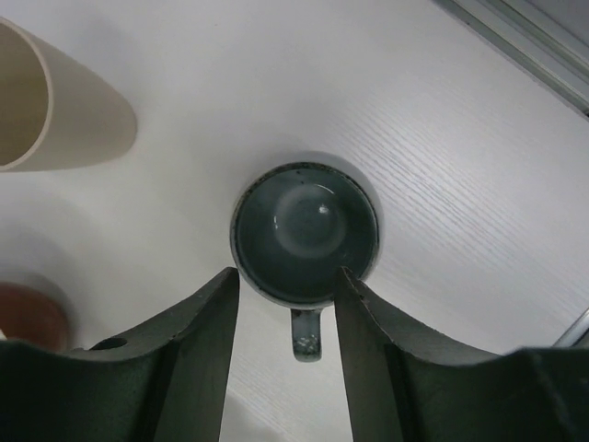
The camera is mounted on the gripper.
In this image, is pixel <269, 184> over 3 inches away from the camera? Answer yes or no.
yes

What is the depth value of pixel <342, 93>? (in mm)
about 266 millimetres

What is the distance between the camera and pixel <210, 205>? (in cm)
about 28.4 centimetres

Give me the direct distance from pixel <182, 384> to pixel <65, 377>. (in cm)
about 3.6 centimetres

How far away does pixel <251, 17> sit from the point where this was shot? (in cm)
about 26.6 centimetres

